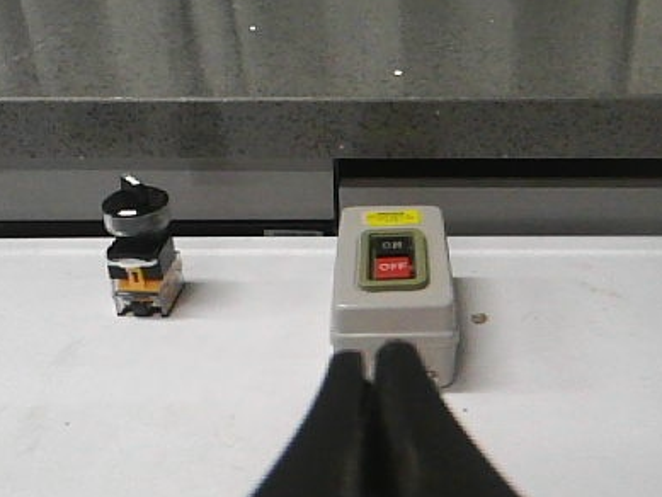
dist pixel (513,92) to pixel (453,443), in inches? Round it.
17in
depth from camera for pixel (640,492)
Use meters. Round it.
0.34m
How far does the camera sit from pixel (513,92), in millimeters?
488mm
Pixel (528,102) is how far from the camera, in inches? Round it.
19in
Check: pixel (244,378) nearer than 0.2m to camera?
no
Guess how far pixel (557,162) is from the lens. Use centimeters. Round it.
51cm
